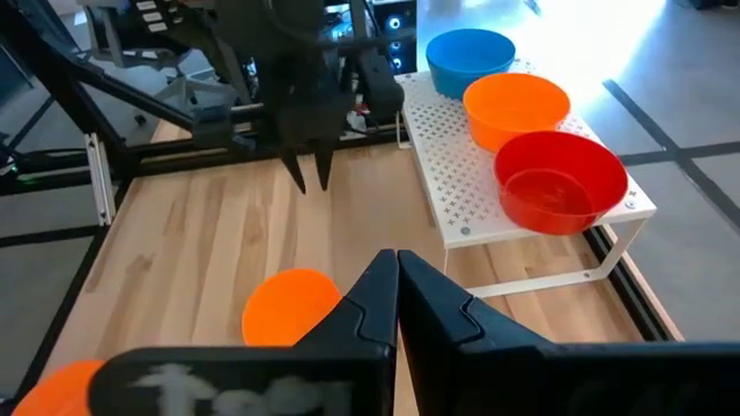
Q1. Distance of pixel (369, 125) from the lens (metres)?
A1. 0.700 metres.

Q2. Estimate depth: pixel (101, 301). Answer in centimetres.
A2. 52.6 centimetres.

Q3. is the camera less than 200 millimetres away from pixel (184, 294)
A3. Nope.

